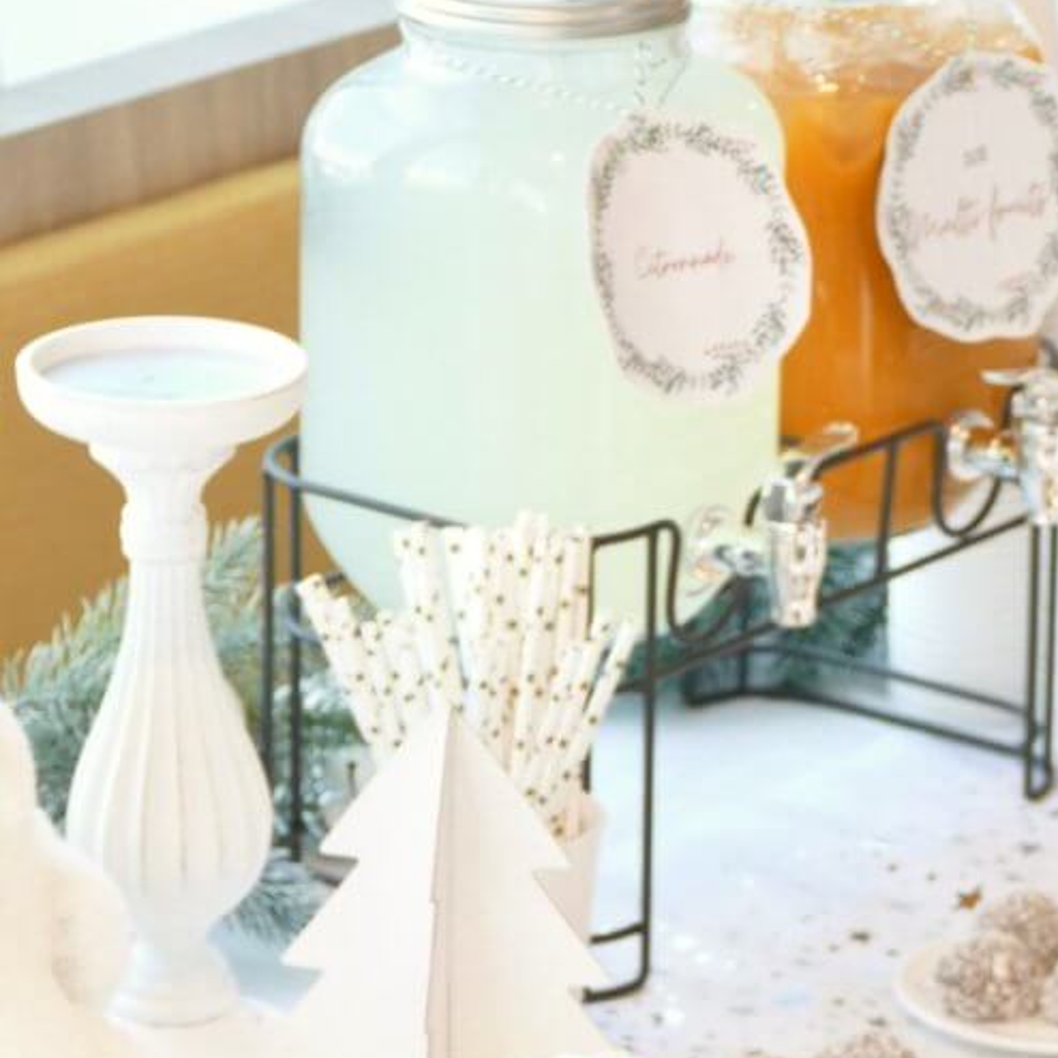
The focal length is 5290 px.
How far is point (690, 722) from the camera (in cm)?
245.9
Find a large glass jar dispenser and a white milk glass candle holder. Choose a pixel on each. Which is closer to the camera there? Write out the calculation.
Large glass jar dispenser: pixel (840, 93), depth ≈ 219.4 cm
White milk glass candle holder: pixel (165, 656), depth ≈ 198.4 cm
Depths: 198.4 < 219.4
Closer: white milk glass candle holder
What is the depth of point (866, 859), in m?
2.29
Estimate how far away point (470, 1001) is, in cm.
196.5
